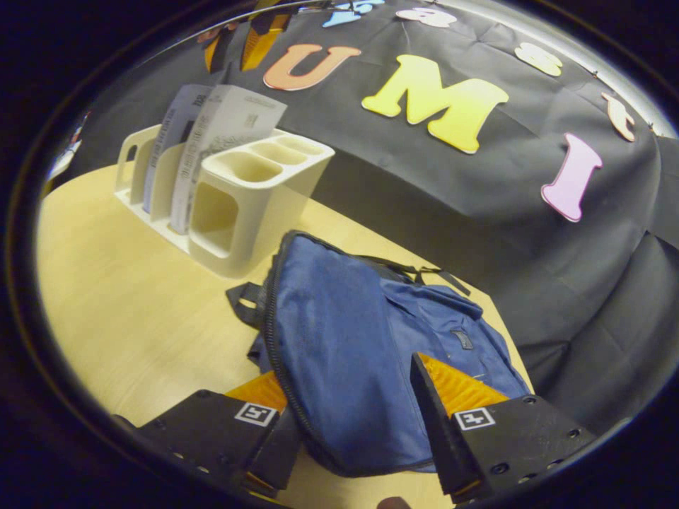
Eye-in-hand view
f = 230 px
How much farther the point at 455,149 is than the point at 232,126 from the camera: twenty-six centimetres.
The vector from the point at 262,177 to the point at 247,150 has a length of six centimetres.
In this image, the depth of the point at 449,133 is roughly fifty-two centimetres.
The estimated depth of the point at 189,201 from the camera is twenty-nine centimetres.
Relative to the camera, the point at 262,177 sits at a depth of thirty-one centimetres.
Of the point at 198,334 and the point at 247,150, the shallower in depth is the point at 198,334.
